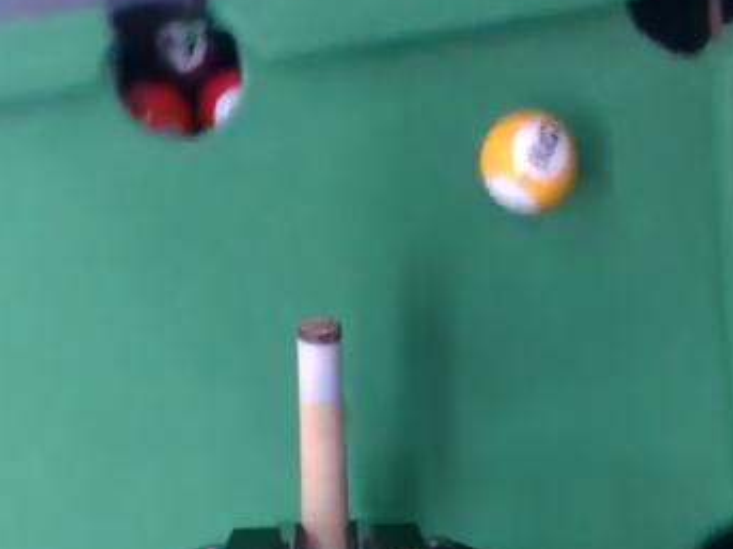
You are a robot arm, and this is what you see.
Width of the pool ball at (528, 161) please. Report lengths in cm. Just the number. 2.5
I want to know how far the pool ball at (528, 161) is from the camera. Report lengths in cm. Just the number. 25.4
